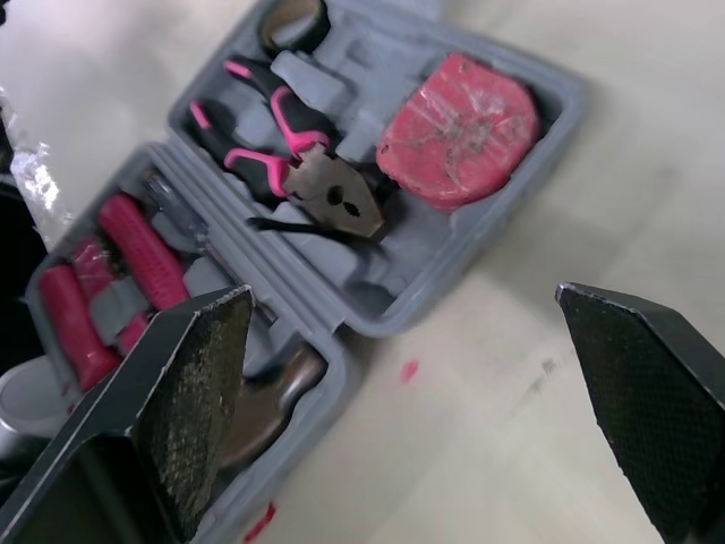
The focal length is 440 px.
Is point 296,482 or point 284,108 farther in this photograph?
point 284,108

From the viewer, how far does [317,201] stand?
191 millimetres

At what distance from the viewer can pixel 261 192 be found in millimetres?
211

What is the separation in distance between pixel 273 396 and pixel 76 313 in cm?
14.1

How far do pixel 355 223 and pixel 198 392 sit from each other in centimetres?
11.9

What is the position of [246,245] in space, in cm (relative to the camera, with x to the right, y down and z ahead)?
(-5.6, -1.5, 20.9)

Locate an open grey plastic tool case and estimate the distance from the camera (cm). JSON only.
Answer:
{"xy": [448, 278], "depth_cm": 16.1}

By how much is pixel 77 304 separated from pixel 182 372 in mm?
222

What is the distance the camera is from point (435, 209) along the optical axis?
0.172 metres

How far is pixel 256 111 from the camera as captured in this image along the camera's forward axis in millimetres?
233

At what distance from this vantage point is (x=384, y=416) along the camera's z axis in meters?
0.170

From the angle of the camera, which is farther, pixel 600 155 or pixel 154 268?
pixel 154 268

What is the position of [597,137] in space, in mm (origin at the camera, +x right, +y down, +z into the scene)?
(85, -50, 158)

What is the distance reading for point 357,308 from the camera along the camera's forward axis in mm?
172

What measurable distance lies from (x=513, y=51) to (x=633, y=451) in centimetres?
14.8

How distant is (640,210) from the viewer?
14.5 centimetres

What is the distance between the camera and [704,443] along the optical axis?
0.059 meters

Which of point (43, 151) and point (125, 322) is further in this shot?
point (43, 151)
